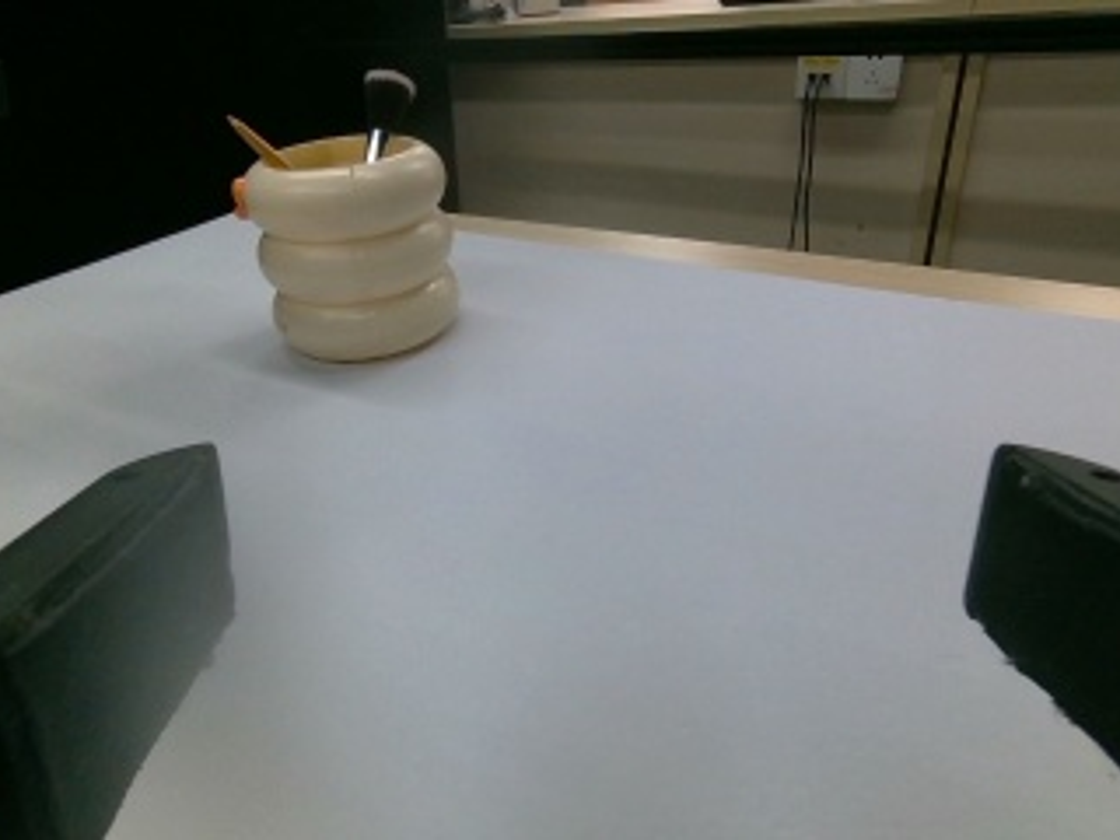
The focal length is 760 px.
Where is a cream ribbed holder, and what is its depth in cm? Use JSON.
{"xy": [351, 218], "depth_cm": 35.4}
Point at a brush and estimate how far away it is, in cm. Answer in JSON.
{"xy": [386, 82], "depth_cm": 40.3}
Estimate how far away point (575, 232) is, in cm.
62.0
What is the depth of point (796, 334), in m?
0.38
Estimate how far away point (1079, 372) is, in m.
0.33
